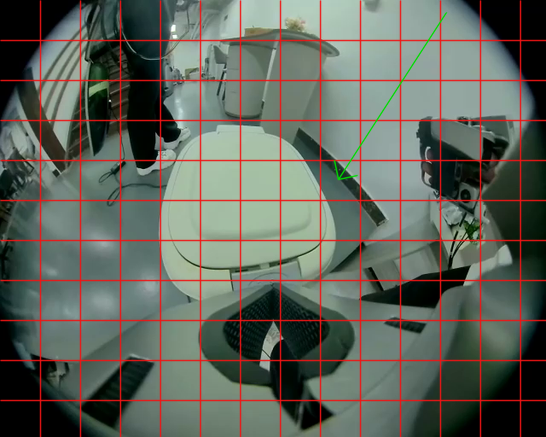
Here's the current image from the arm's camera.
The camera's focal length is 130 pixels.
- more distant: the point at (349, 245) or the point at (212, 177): point at (349, 245)
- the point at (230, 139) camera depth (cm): 20.9
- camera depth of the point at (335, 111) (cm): 75.3
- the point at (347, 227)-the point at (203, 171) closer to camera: point at (203, 171)
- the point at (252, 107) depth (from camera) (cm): 107.4
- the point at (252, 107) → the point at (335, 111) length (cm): 83.4
